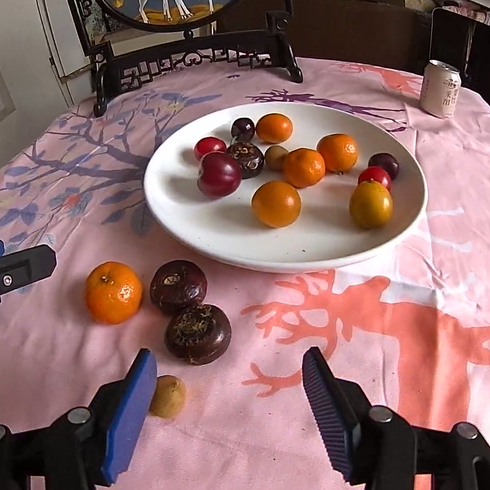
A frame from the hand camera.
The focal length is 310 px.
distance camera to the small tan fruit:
16.2 centimeters
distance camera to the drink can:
33.1 centimeters
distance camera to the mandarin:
19.6 centimeters
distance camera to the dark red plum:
24.4 centimeters
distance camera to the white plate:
24.6 centimeters
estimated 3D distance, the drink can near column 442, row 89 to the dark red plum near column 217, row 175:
40.3 centimeters
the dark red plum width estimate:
3.5 centimeters
